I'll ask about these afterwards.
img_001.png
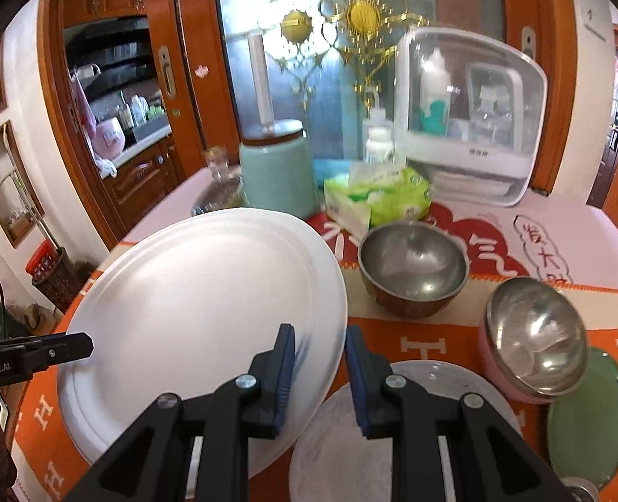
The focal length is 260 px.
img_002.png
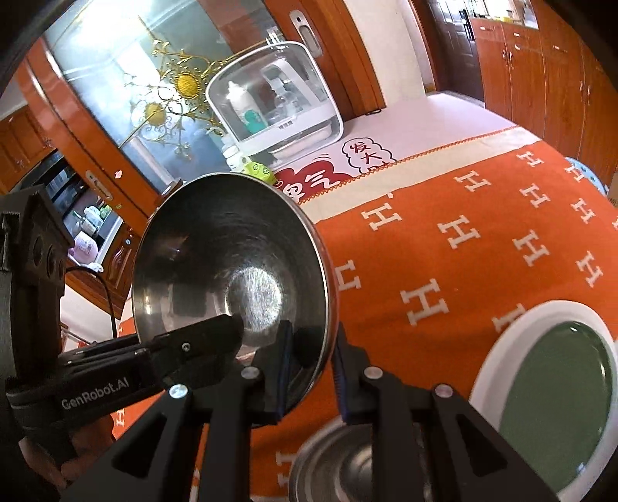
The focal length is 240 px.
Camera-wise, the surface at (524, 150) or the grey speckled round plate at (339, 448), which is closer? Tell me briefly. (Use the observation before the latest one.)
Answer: Should be the grey speckled round plate at (339, 448).
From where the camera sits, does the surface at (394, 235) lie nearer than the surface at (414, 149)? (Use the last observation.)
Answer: yes
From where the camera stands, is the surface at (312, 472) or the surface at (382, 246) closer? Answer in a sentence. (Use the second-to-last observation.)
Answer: Pretty sure it's the surface at (312, 472).
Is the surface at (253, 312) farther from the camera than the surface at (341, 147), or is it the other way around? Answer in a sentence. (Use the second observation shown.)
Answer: The surface at (341, 147), it's more distant.
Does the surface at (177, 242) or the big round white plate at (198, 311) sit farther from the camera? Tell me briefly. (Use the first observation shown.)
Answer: Probably the surface at (177, 242).
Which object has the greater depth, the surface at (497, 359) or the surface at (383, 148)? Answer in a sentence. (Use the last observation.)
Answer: The surface at (383, 148) sits farther back.
